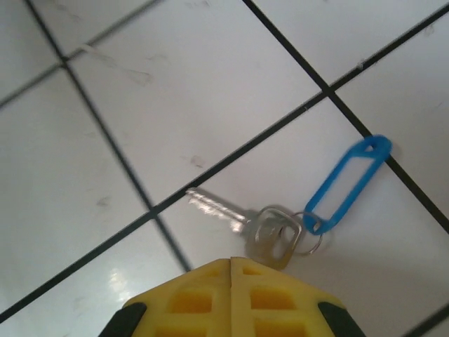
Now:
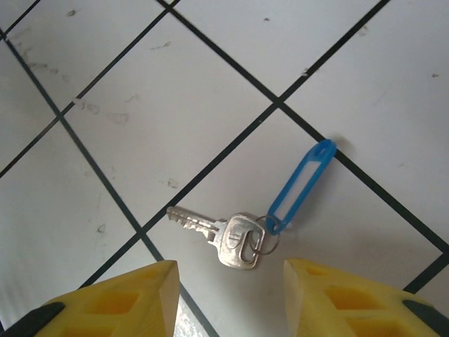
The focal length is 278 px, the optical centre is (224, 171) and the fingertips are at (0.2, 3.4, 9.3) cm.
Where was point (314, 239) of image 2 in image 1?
[352, 245]
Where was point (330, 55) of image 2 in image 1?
[389, 51]
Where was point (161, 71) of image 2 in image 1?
[196, 32]
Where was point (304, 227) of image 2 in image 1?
[342, 230]
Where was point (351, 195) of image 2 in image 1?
[395, 202]
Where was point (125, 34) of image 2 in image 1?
out of view
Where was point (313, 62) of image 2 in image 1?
[371, 54]
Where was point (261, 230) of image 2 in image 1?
[297, 228]
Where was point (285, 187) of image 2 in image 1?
[325, 182]
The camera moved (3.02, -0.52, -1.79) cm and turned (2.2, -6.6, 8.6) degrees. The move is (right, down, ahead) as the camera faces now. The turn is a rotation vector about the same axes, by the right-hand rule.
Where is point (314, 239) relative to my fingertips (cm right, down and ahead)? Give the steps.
In image 1: (352, 245)
Lens distortion: small
Corrected for the turn = (352, 245) rotated by (-2.2, 6.6, -8.6) degrees = (406, 238)
Shift in x = 406 - 314 = 92 px
Pixels from centre = 406 - 224 = 182 px
Depth = (focal length * move right - pixels from centre * move ahead) / shift = (278 * 3.02 - 182 * (-1.79)) / 92 = (839.56 - (-325.78)) / 92 = 1165.34 / 92 = 12.7 cm
Right of the camera = (x - centre x) * depth / focal length = (314 - 224) * 12.7 / 278 = 4.1 cm
Down from the camera = (y - centre y) * depth / focal length = (239 - 171) * 12.7 / 278 = 3.1 cm
Offset = (right, down, depth) - fingertips = (4.1, 3.1, 12.7) - (0.2, 3.4, 9.3) = (3.9, -0.3, 3.4) cm
Between the fingers? no
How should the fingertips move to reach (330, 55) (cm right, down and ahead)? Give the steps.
In image 1: (389, 51)
Lens distortion: small
Corrected for the turn = (389, 51) rotated by (-2.2, 6.6, -8.6) degrees = (411, 28)
Shift in x = 411 - 330 = 81 px
Pixels from centre = 411 - 224 = 187 px
Depth = (focal length * move right - pixels from centre * move ahead) / shift = (278 * 3.02 - 187 * (-1.79)) / 81 = (839.56 - (-334.73)) / 81 = 1174.29 / 81 = 14.5 cm
Right of the camera = (x - centre x) * depth / focal length = (330 - 224) * 14.5 / 278 = 5.5 cm
Down from the camera = (y - centre y) * depth / focal length = (55 - 171) * 14.5 / 278 = -6.1 cm
Offset = (right, down, depth) - fingertips = (5.5, -6.1, 14.5) - (0.2, 3.4, 9.3) = (5.3, -9.5, 5.2) cm
Between the fingers? no
